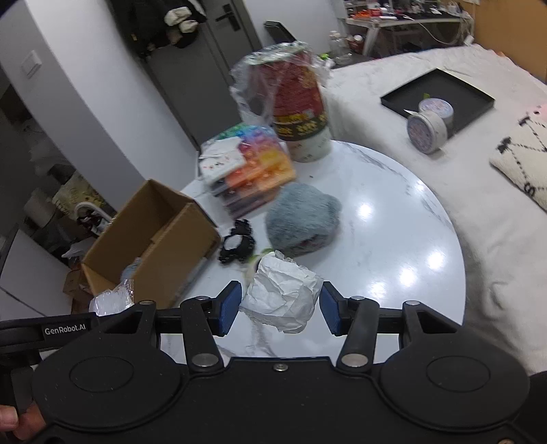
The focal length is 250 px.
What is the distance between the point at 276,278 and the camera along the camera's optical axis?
0.438 ft

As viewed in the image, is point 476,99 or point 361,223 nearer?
point 361,223

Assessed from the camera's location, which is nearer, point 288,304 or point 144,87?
point 288,304

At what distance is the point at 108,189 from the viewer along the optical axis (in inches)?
37.90

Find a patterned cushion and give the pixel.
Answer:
(527, 160)

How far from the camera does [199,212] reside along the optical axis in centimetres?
33.6

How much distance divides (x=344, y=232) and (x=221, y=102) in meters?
1.737

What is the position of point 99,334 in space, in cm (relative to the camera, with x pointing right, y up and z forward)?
(-5.4, -3.3, 5.7)

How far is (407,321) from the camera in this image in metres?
0.075

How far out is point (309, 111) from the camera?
0.374m

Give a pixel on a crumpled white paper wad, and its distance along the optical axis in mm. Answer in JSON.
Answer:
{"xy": [283, 295], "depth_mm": 128}

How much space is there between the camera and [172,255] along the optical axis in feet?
1.047

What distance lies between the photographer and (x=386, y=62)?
44.89 inches

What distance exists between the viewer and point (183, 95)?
158.3 centimetres

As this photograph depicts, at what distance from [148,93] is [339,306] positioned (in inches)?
67.48

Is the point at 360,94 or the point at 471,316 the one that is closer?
the point at 471,316

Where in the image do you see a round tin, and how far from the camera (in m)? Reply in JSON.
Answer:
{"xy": [427, 131], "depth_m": 0.647}

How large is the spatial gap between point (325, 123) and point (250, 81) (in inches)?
5.86

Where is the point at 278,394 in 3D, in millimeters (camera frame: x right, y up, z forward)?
(0, -36, 46)

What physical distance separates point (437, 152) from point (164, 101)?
5.709 feet

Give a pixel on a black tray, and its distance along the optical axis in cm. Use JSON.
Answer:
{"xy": [454, 92], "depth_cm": 80.6}
